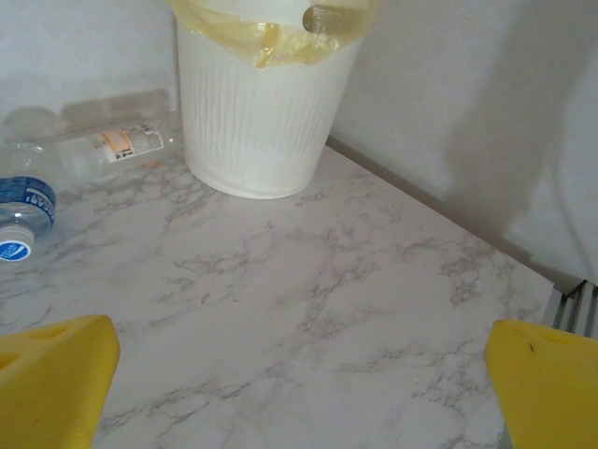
> In this image, which is closer: the bin at (263, 112) or the point at (354, 93)? Return JSON.
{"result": "bin at (263, 112)"}
> Estimate the distance between the camera and the point at (467, 412). Measure in cm. Return JSON.
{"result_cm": 36.4}
> Camera-to-point at (177, 140) range, in cm? Return JSON.
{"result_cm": 58.2}
